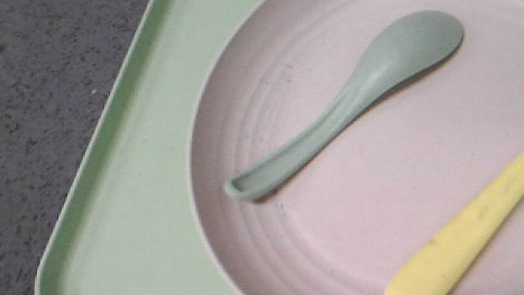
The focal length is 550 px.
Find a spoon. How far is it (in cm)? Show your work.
Pixel: (423, 37)
Opposite edges: (226, 189), (451, 16)
Span in the image = sqrt((451 - 226)^2 + (189 - 16)^2) = 284 px
Physical span: about 14.7 cm
Depth = focal length * physical span / span in the image = 550 * 14.7 / 284 = 28.5 cm
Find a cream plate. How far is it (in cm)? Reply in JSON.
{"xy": [311, 255], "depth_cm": 26.5}
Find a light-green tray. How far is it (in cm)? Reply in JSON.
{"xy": [127, 264], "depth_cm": 29.3}
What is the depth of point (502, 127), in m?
0.267
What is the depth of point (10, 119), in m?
0.362
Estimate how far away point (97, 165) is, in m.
0.319
